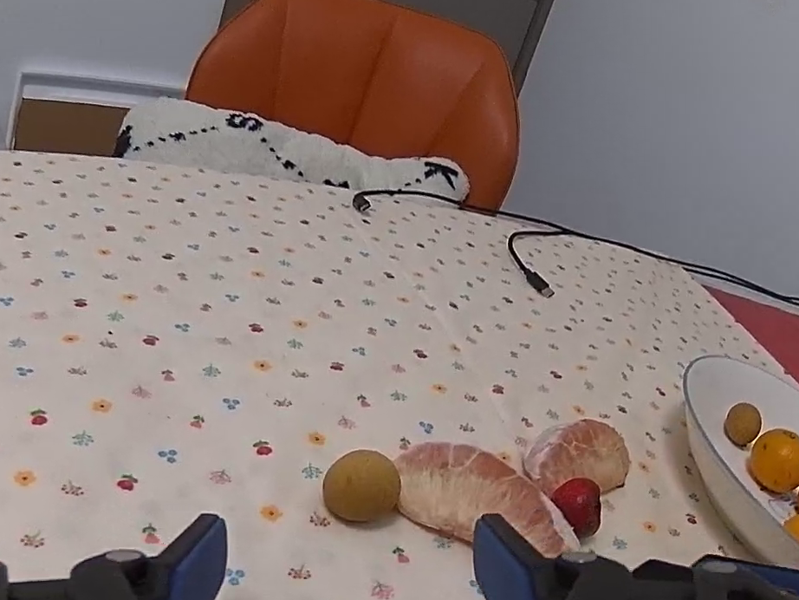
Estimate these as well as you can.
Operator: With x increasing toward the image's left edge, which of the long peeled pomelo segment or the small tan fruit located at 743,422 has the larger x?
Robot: the long peeled pomelo segment
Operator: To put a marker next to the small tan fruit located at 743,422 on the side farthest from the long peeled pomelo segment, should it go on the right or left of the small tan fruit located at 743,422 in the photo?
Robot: right
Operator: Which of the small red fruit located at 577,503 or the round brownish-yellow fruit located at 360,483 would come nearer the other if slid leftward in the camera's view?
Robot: the small red fruit
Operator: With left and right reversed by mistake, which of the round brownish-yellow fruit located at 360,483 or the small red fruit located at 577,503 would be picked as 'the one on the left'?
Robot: the small red fruit
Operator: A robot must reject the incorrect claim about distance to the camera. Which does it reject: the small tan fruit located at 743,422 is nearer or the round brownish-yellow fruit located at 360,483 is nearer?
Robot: the small tan fruit is nearer
